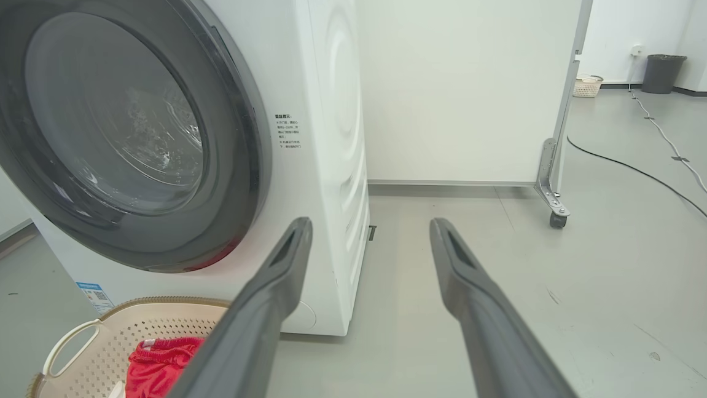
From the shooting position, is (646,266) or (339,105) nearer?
(339,105)

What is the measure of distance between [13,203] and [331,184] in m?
1.265

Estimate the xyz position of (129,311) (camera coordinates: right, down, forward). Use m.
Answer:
(-0.429, 0.215, 0.571)

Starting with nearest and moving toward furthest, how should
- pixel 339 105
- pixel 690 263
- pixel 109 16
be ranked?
pixel 109 16 < pixel 339 105 < pixel 690 263

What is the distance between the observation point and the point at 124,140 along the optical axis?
0.495m

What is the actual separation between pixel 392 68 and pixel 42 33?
59.3 cm

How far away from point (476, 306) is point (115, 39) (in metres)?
0.470

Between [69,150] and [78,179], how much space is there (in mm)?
48

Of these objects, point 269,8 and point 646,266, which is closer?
point 269,8

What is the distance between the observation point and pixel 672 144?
1.376m

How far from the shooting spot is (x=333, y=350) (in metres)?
0.602

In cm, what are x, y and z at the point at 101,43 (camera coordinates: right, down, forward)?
(-31.1, -19.1, 36.1)

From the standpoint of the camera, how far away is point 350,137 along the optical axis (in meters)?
0.579

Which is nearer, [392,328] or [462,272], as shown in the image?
[462,272]

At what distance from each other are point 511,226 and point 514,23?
0.576 m

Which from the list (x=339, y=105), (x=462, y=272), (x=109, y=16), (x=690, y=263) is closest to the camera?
(x=462, y=272)

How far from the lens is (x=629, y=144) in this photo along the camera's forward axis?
4.624ft

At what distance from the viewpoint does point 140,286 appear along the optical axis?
61.2 centimetres

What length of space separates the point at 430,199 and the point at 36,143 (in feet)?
3.328

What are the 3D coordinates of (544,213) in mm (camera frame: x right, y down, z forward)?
(619, 46, 976)

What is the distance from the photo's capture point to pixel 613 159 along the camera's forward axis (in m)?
1.274

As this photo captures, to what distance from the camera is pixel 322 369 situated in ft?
1.865

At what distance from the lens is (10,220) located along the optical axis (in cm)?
102.4
